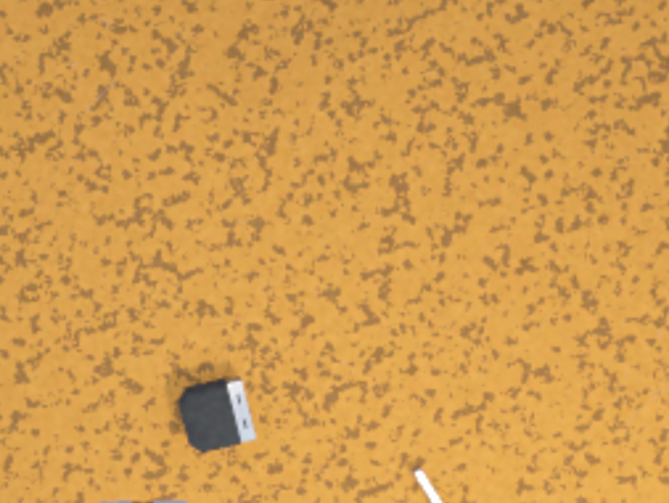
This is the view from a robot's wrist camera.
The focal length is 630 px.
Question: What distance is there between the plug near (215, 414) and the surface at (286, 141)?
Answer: 14.4cm

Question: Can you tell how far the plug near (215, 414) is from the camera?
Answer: 32.1cm

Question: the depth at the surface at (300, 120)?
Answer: 32.4cm

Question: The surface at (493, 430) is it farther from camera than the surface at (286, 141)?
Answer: yes

